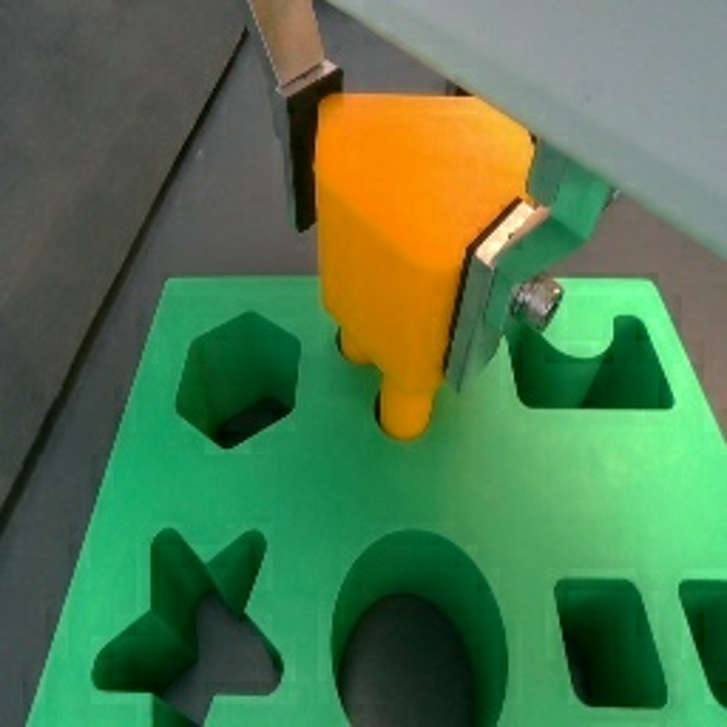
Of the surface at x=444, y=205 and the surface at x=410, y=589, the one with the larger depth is the surface at x=410, y=589.
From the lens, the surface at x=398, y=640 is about 0.174 m away.
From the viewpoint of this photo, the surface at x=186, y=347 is 0.189 m away.
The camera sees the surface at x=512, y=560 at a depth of 0.144 m.
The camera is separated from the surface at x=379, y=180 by 0.125 m.
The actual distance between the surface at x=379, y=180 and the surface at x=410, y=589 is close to 0.120 m.
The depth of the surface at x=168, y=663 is 0.157 m.
